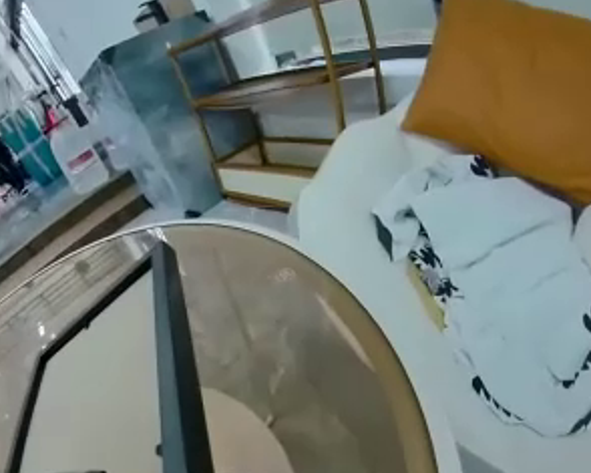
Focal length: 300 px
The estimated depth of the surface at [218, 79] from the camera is 1.33 m.
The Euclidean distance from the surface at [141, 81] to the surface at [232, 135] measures 0.46 m.
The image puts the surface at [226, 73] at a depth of 1.35 m.
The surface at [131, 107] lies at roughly 1.10 m from the camera.
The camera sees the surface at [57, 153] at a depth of 1.62 m.
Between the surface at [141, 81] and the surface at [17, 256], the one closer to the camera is the surface at [141, 81].
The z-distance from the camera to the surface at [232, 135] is 1.43 m.
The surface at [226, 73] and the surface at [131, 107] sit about 0.46 m from each other.
